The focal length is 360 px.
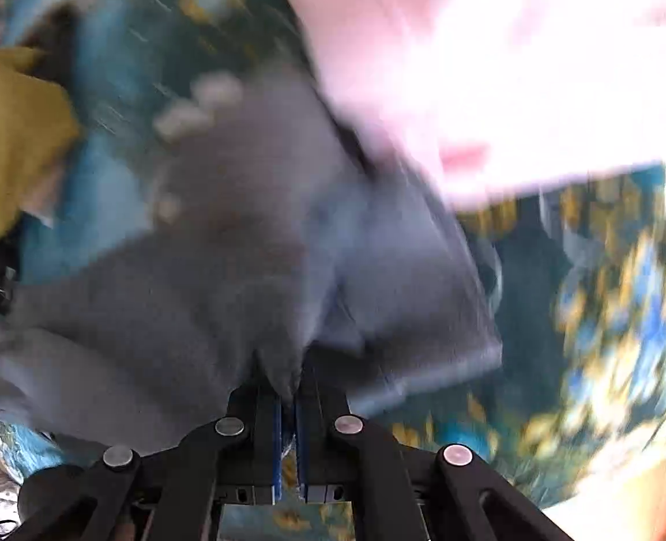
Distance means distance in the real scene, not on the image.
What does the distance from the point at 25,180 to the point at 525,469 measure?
565 mm

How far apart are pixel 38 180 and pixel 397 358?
419 mm

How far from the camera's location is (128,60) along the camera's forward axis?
27.7 cm

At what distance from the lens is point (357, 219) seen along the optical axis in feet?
0.502

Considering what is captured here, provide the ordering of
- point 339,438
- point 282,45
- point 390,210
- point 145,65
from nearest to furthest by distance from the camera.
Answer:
point 339,438
point 390,210
point 282,45
point 145,65

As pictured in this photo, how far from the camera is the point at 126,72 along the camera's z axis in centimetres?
27.6

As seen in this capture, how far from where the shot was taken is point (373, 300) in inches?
6.13

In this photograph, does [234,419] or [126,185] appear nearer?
[234,419]

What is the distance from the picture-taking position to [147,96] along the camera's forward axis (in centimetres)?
26.1

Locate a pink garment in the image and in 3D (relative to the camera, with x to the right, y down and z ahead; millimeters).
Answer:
(483, 20), at (59, -89, 96)

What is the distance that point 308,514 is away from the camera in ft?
0.707

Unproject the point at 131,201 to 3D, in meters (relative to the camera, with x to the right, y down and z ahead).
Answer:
(-0.171, -0.059, 0.264)

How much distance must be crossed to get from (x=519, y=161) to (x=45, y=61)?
1.739ft

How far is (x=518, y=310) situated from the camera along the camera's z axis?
0.165 m

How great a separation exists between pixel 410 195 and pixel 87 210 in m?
0.316

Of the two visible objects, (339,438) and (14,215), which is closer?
(339,438)

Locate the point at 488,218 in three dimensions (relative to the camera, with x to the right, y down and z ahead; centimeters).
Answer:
(8.1, -2.6, 17.0)

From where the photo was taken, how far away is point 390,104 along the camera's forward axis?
0.415 ft
